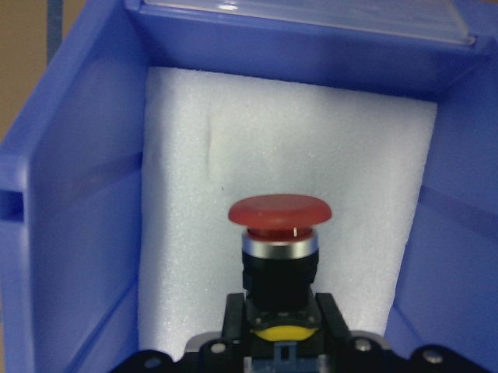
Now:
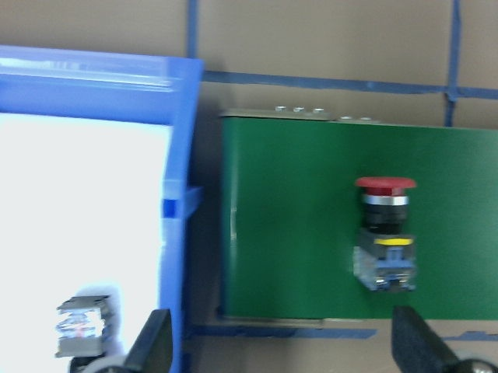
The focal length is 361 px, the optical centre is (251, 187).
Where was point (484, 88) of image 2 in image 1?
out of view
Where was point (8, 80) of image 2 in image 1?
[168, 24]
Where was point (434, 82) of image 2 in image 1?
out of view
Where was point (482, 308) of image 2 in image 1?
out of view
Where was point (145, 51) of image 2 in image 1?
out of view
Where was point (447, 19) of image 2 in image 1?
out of view
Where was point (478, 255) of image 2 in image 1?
out of view
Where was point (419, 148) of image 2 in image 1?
out of view
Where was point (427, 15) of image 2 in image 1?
out of view
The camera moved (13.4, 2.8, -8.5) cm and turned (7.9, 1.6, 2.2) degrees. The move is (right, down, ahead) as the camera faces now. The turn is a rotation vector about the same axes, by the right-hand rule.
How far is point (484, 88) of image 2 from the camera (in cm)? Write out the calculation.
Same point in image 1: out of view, so can't triangulate
Depth by eye ~ 34.9 cm
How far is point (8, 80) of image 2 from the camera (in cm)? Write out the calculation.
Same point in image 1: (168, 24)
Lens distortion: small
Corrected for the turn = (168, 24) rotated by (-7.9, -1.6, -2.2) degrees = (157, 83)
Parallax in x = 157 - 8 = 149 px
Pixels from centre = 157 - 251 = -94 px
Depth = (focal length * move right - pixels from centre * move ahead) / parallax = (361 * 13.4 - (-94) * (-8.5)) / 149 = (4837.4 - 799) / 149 = 4038.4 / 149 = 27.1 cm
